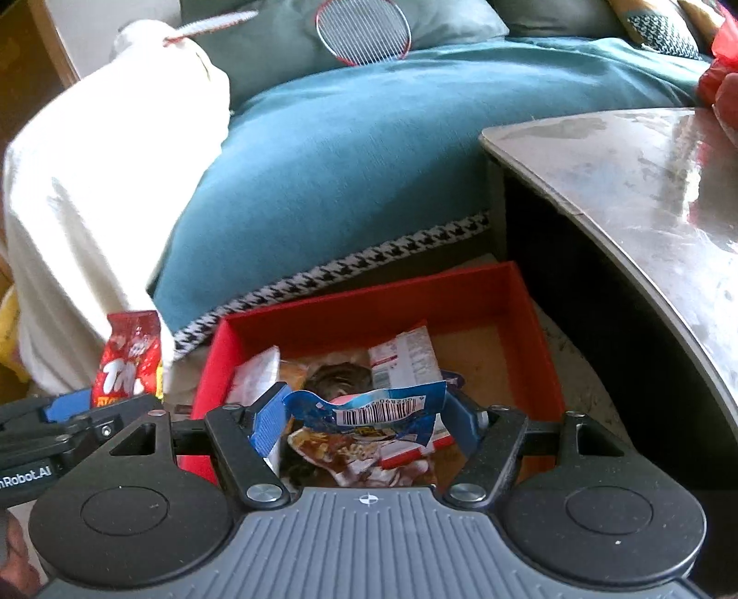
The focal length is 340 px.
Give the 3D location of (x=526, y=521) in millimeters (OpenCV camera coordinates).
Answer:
(26, 36, 46)

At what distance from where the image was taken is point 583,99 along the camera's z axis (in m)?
0.284

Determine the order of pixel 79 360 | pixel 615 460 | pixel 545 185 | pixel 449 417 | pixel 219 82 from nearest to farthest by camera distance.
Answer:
pixel 615 460 → pixel 449 417 → pixel 545 185 → pixel 79 360 → pixel 219 82

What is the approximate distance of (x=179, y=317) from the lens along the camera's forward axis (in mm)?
314

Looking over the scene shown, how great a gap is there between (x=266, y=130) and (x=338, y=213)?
0.815ft

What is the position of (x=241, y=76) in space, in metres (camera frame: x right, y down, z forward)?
(-0.283, -0.515, 0.587)

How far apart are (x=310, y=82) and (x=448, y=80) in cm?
31.4

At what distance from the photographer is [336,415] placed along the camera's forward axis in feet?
0.423

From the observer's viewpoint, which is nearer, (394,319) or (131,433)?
(131,433)

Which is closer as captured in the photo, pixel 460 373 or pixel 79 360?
pixel 460 373

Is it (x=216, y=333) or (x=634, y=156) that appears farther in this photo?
(x=216, y=333)

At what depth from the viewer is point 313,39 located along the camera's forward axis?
0.562 m

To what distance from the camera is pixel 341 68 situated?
590 mm

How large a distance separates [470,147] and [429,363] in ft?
0.648

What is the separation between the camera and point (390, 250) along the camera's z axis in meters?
0.327

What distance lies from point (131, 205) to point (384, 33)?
0.632 metres

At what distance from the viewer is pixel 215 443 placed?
72 mm

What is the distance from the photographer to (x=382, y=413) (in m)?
0.128

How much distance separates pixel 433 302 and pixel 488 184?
0.128 meters

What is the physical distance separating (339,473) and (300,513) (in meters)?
0.207

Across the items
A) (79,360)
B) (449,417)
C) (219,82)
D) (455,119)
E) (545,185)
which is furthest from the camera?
(219,82)

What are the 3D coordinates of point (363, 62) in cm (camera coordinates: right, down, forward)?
(-1.6, -52.3, 58.7)

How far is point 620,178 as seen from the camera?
0.193 meters
